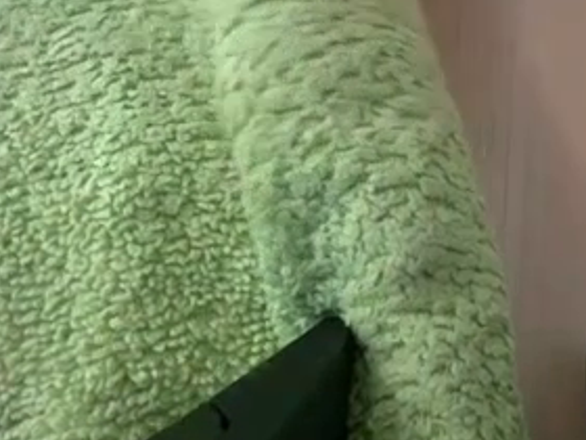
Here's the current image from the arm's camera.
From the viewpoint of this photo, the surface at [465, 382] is 3.6 inches away.
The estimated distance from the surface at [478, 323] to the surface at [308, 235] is 1.1 inches.
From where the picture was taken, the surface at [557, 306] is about 4.1 inches away.
